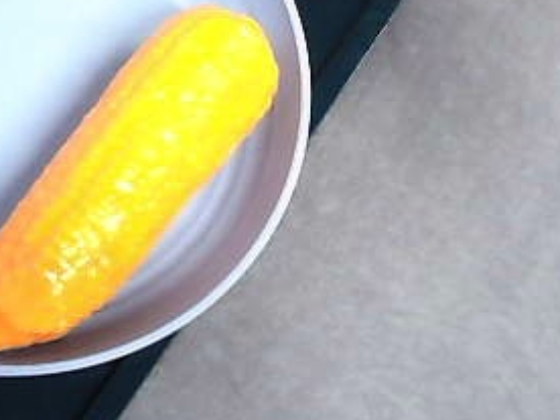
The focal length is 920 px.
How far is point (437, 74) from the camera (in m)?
0.366
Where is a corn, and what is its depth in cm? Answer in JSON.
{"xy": [193, 90], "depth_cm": 29.8}
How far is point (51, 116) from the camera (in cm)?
33.3
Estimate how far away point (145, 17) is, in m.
0.348
